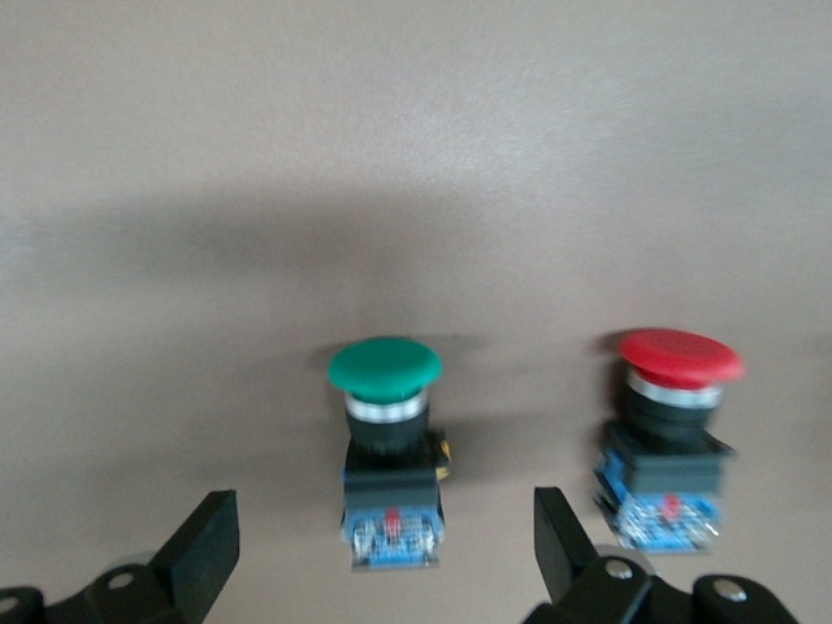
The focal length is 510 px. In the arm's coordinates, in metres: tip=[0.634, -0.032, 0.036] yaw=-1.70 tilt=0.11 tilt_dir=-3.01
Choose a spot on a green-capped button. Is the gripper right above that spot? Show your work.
Green-capped button: pixel (382, 371)
Spot straight below the gripper: (386, 488)
Error right in the picture ≈ -0.001 m
Error up in the picture ≈ 0.040 m
Picture right, in the arm's axes = (cos(yaw), sin(yaw)) = (cos(-1.70), sin(-1.70)) = (-0.129, -0.992)
Picture up, in the arm's axes = (-sin(yaw), cos(yaw)) = (0.992, -0.129)
Move = error right * picture right + error up * picture up = -0.001 * (-0.129, -0.992) + 0.040 * (0.992, -0.129) = (0.040, -0.004) m
Target = tip + move = (0.634, -0.032) + (0.040, -0.004) = (0.674, -0.036) m
Distance to move = sqrt(0.040^2 + (-0.004)^2) = 0.040 m
Lined up (within 0.02 m)? 0.040 >= 0.02, so no
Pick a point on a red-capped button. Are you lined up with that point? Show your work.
Red-capped button: pixel (671, 358)
Spot straight below the gripper: (386, 488)
Error right in the picture ≈ 0.093 m
Error up in the picture ≈ 0.043 m
Picture right, in the arm's axes = (cos(yaw), sin(yaw)) = (cos(-1.70), sin(-1.70)) = (-0.129, -0.992)
Picture up, in the arm's axes = (-sin(yaw), cos(yaw)) = (0.992, -0.129)
Move = error right * picture right + error up * picture up = 0.093 * (-0.129, -0.992) + 0.043 * (0.992, -0.129) = (0.031, -0.098) m
Target = tip + move = (0.634, -0.032) + (0.031, -0.098) = (0.665, -0.130) m
Distance to move = sqrt(0.031^2 + (-0.098)^2) = 0.103 m
Lined up (within 0.02 m)? 0.103 >= 0.02, so no
